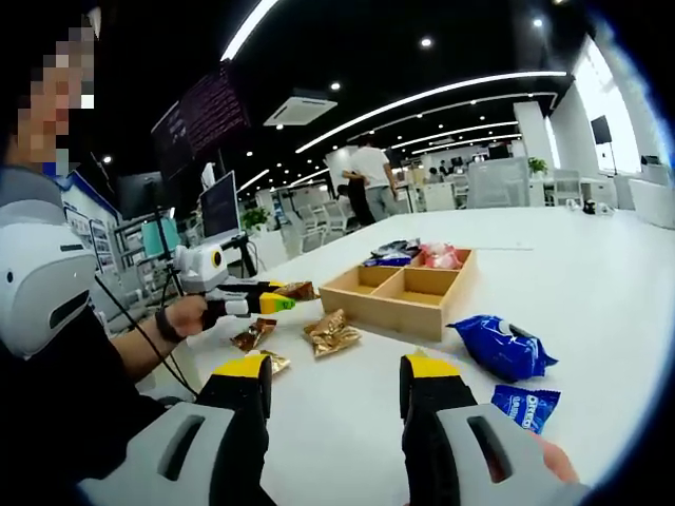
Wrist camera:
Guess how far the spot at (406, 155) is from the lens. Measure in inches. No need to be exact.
208

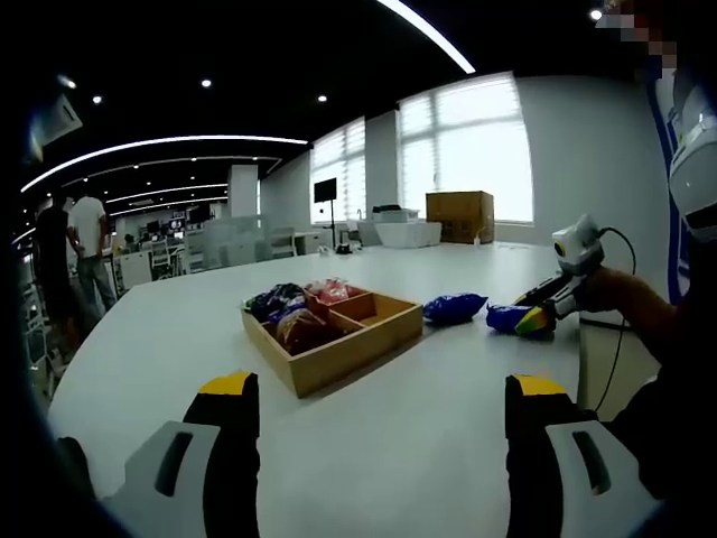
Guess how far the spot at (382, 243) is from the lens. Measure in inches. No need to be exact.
62

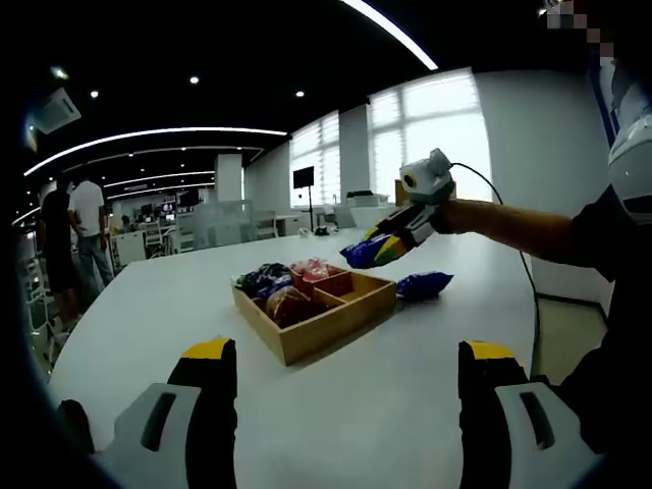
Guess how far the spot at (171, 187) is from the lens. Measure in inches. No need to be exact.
191

